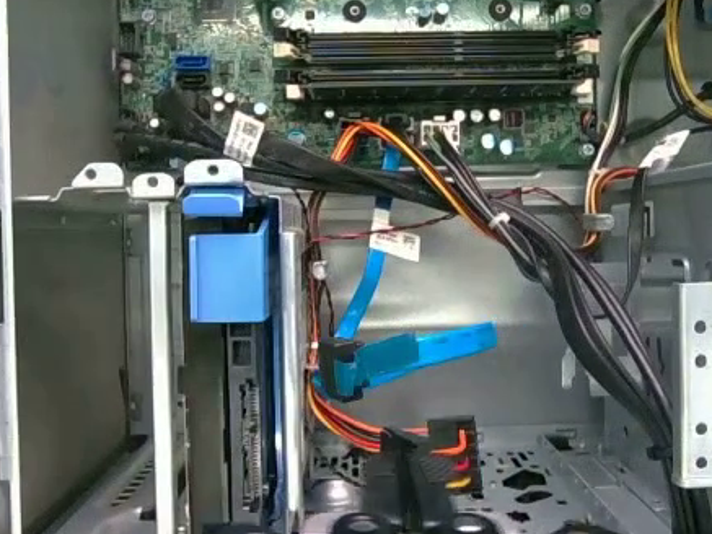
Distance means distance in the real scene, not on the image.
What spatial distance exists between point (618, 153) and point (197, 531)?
0.268 meters

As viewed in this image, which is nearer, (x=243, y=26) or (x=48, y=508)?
(x=48, y=508)

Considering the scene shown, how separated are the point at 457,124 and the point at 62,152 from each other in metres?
0.173

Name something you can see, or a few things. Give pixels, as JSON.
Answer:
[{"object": "orange-red-yellow power plug", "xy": [435, 451]}, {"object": "loose blue data cable", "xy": [406, 362]}]

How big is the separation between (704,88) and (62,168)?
0.318 m

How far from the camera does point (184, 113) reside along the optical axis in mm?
269

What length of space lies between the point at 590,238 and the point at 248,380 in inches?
7.25

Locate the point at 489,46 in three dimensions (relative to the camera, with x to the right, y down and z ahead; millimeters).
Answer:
(67, -111, 319)

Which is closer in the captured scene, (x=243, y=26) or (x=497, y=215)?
(x=497, y=215)

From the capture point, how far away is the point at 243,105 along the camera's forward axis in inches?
12.80

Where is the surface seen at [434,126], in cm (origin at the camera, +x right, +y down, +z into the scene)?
(3.7, -6.7, 30.4)

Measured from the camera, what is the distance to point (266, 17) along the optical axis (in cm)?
32.4

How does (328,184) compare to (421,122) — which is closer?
(328,184)

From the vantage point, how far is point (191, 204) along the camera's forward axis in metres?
0.185

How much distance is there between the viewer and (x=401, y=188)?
27.6 centimetres

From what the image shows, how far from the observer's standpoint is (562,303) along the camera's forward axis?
0.800 ft

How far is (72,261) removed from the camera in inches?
10.96

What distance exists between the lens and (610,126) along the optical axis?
32.0 centimetres
